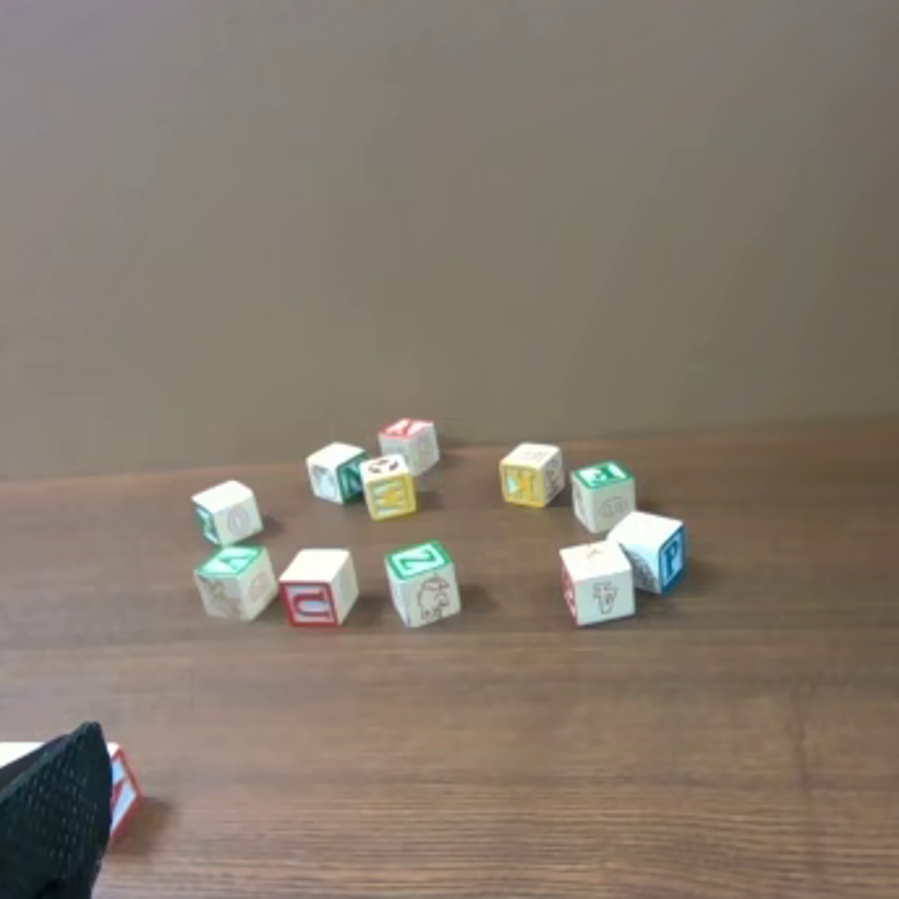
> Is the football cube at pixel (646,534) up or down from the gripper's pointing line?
down
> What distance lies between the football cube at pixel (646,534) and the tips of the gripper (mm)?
351 millimetres
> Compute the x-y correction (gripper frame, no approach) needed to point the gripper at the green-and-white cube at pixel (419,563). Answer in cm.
left 5.5 centimetres, down 15.8 centimetres
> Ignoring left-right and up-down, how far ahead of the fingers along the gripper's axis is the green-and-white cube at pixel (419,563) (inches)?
12.2 inches
